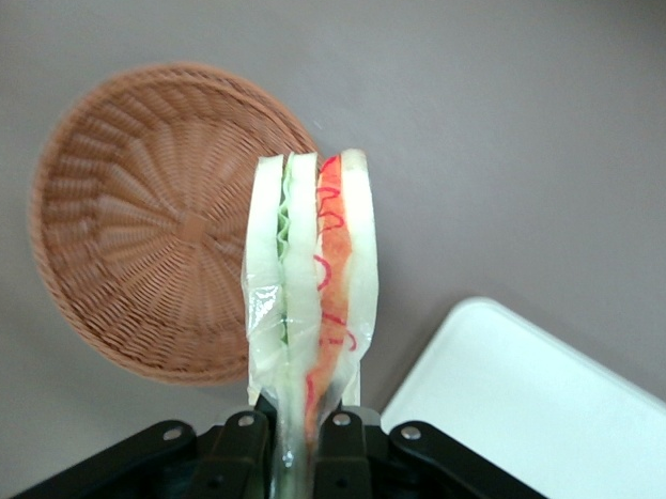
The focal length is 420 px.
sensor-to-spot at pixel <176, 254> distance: 42.2 cm
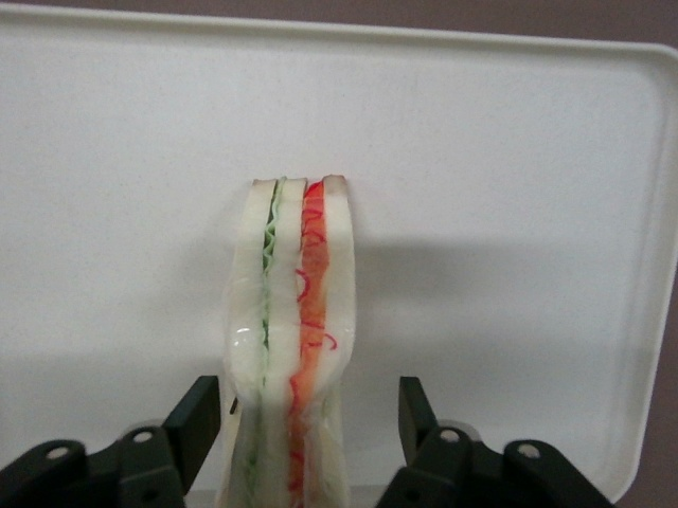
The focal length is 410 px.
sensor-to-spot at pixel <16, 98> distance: 18.7 cm
